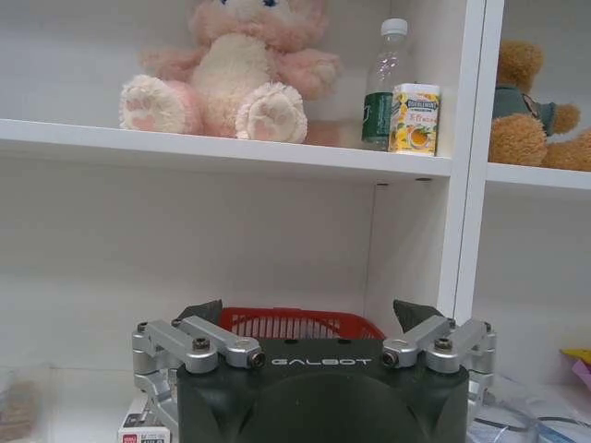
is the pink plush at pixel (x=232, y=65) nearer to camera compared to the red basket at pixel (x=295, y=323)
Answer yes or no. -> yes
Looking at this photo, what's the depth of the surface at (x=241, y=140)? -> 13.1 inches
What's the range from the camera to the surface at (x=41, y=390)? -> 19.1 inches
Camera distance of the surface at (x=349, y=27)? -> 22.2 inches
